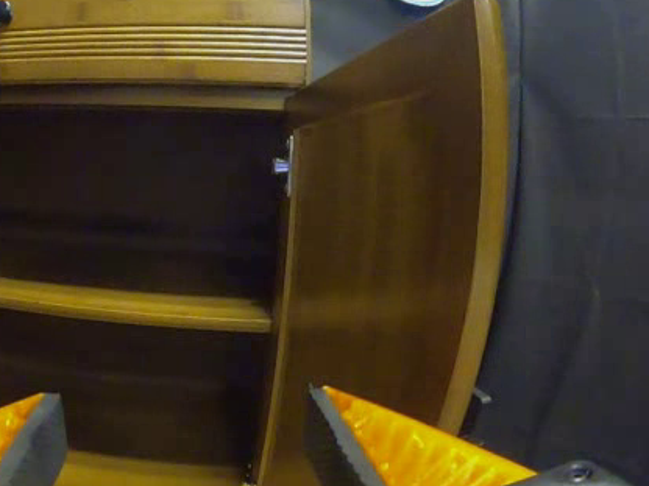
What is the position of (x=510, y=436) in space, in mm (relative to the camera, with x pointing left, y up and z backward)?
(-517, -574, -1164)

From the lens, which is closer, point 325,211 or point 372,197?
point 372,197

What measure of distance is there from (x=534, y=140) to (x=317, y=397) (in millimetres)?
1186

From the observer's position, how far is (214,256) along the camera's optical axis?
73.1cm

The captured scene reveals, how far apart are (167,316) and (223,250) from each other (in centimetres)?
34.3

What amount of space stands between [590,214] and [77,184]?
1044 mm

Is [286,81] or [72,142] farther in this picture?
[72,142]

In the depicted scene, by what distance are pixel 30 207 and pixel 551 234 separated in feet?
3.618

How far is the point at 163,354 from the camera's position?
82.4 centimetres

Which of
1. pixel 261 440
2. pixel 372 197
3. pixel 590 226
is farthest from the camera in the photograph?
pixel 590 226

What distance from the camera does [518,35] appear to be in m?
1.157

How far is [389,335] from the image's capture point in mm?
234

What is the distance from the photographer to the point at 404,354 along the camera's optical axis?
21.6cm

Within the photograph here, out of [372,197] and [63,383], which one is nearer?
[372,197]

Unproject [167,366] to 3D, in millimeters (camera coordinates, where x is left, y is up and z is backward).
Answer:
(262, -255, -830)

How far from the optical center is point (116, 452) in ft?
1.961

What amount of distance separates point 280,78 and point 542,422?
1.119 m

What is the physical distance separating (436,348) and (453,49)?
0.417 ft

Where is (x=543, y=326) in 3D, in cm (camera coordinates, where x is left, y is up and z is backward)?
(-54.2, -23.8, -112.6)

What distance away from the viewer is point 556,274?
1.104m

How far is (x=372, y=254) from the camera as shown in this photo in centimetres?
26.1

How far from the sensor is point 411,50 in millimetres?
203

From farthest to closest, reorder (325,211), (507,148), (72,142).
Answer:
(72,142)
(325,211)
(507,148)
